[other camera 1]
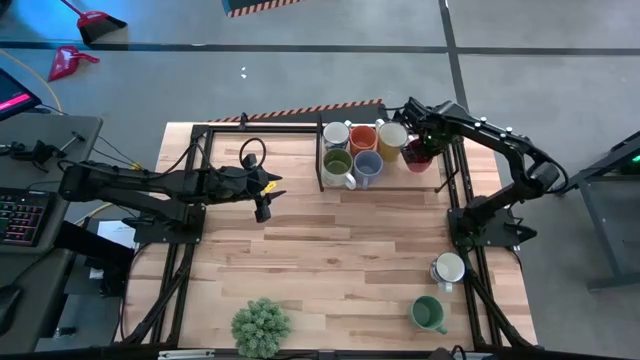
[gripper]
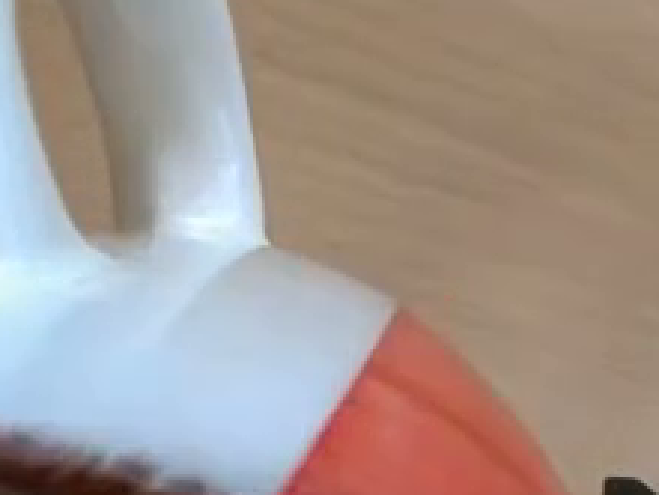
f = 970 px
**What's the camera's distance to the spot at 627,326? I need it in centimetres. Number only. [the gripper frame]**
17.3

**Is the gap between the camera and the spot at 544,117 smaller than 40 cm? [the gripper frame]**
Yes.

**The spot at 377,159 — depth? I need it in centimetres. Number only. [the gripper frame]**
16.5

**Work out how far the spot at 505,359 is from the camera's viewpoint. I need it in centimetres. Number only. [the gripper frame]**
17.2

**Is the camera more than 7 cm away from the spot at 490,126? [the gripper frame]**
Yes.

